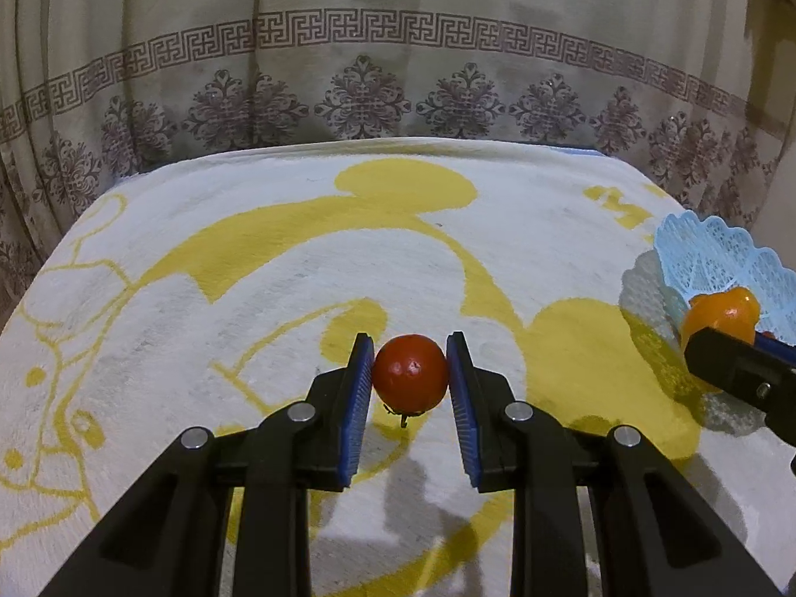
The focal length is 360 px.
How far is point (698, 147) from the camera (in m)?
0.514
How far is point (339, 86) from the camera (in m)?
0.458
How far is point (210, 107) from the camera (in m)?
0.431
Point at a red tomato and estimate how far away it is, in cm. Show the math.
Pixel: (412, 373)
Edges: (378, 395), (443, 353)
Span in pixels = √((443 − 378)² + (395 − 353)²) = 77 px
Real span ≈ 2.6 cm
Depth = focal length × real span ÷ span in pixels = 360 × 2.6 ÷ 77 = 12.2 cm
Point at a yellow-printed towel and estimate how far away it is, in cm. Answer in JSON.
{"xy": [210, 284], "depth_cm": 24.4}
